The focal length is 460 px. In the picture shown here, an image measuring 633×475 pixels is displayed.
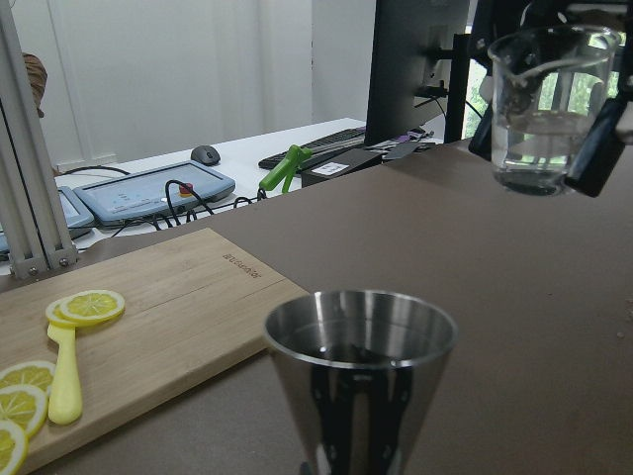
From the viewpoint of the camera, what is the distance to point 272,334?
0.120 m

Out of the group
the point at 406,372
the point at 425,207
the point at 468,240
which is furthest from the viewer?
the point at 425,207

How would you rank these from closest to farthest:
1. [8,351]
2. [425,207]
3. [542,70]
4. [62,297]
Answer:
[542,70]
[8,351]
[62,297]
[425,207]

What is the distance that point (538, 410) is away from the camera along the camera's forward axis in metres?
0.364

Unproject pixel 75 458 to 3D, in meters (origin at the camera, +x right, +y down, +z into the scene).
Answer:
(-0.172, 0.155, 0.326)

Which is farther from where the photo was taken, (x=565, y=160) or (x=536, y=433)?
(x=536, y=433)

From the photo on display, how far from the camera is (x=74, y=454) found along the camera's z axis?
12.91 inches

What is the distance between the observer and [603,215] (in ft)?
2.314

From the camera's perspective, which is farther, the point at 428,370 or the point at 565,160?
the point at 565,160

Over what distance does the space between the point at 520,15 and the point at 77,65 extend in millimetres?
2507

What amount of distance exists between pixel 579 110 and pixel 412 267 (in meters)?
0.385

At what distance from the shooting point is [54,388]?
0.348m

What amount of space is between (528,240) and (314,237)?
0.962ft

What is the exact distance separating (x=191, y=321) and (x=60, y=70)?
2257 mm

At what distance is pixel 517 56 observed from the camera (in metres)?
0.191

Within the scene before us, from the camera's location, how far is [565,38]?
181mm

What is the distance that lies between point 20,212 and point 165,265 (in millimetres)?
166

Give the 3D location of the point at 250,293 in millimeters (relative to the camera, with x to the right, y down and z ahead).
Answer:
(-70, 56, 483)

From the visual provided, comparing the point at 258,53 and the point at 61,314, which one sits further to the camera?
the point at 258,53

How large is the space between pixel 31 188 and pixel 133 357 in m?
0.248

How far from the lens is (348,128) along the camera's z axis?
5.394 ft

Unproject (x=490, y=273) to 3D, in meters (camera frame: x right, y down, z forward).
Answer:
(0.207, 0.040, 0.551)

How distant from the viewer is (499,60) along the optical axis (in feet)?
0.646
